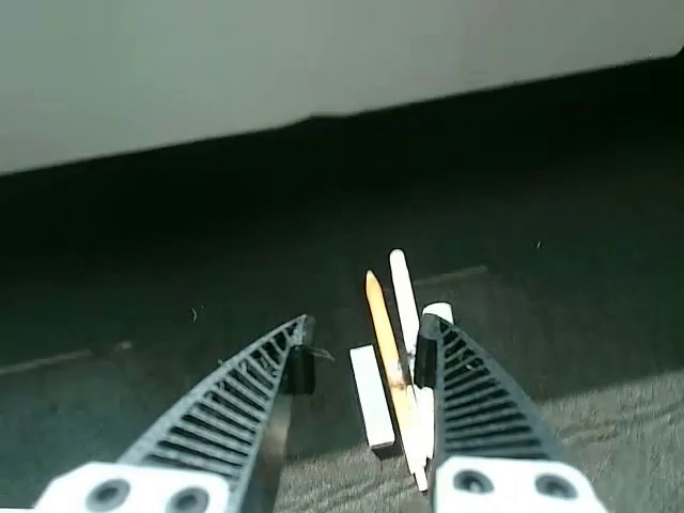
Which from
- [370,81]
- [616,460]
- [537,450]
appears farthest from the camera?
[370,81]

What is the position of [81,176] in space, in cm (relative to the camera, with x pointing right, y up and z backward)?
(-20.8, 5.9, -39.8)

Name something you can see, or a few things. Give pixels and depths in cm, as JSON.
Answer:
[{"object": "orange pencil", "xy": [384, 337], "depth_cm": 32.0}, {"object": "white eraser", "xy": [369, 399], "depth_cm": 30.3}, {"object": "white pen", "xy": [405, 300], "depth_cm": 33.0}, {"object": "pale wall", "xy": [268, 64], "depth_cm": 37.0}]

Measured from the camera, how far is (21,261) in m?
0.365

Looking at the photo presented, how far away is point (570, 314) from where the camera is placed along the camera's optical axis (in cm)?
32.0

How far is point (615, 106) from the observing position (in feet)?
1.306

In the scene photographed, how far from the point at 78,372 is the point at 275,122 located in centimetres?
24.1

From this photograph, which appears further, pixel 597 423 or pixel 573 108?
pixel 573 108

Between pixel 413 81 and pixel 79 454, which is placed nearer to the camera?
pixel 79 454

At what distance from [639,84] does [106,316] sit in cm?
45.8

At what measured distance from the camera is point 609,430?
0.286 m

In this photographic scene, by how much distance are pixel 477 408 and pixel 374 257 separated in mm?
258

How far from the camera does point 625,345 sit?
0.309 m

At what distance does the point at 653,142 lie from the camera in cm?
38.0

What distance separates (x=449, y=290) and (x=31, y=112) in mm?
329

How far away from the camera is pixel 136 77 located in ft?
1.157

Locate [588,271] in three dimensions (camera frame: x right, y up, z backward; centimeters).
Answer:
(17.2, -1.5, -33.4)

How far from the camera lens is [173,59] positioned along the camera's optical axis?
13.66 inches
